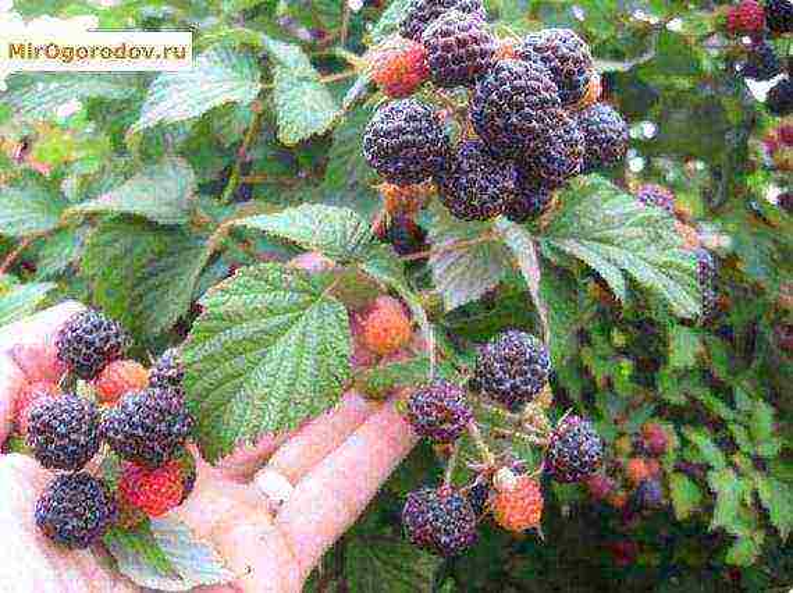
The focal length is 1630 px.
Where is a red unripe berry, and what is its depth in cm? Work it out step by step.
Location: (152, 487)
Endpoints: (118, 487), (182, 487)
Size in pixels = 182 - 118 = 64 px
True size: about 1.8 cm
Depth = focal length * true size / size in pixels = 1630 * 1.8 / 64 = 45.8 cm
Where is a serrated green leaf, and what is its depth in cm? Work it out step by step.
Location: (265, 355)
Endpoints: (201, 446), (322, 276)
Size in pixels = sqrt((322 - 201)^2 + (446 - 276)^2) = 209 px
True size: about 5.6 cm
Depth = focal length * true size / size in pixels = 1630 * 5.6 / 209 = 43.7 cm
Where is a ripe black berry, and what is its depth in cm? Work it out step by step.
Location: (515, 107)
Endpoints: (505, 156), (525, 61)
Size in pixels = sqrt((525 - 505)^2 + (156 - 61)^2) = 97 px
True size: about 2.5 cm
Depth = focal length * true size / size in pixels = 1630 * 2.5 / 97 = 42.0 cm
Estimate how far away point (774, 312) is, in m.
0.645
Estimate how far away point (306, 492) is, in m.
0.501
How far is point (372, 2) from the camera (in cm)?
61.2
